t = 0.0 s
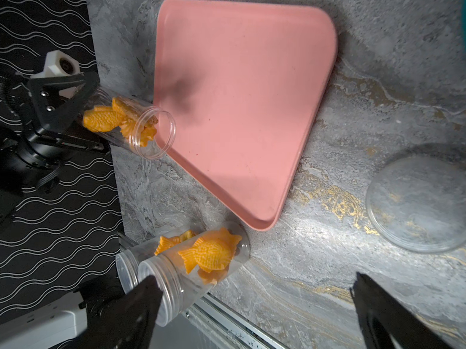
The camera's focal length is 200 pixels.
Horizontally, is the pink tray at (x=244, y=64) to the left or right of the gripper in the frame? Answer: left
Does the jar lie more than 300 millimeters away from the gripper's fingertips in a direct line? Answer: no
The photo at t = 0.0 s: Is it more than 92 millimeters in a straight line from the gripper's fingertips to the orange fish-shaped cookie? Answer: yes
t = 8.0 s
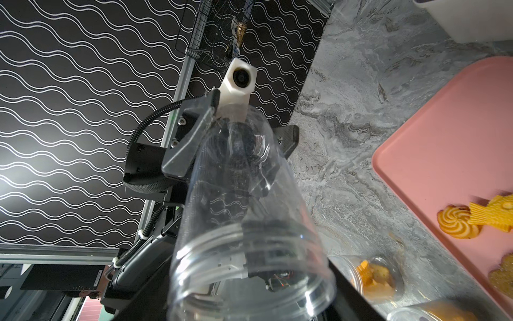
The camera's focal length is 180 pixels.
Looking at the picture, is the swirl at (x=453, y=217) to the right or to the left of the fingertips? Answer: right
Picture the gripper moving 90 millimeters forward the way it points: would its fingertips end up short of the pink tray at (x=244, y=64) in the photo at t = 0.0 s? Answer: yes
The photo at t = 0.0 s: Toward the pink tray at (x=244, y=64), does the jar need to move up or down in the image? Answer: up
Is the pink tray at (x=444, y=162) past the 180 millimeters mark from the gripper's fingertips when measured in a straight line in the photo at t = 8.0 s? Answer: yes
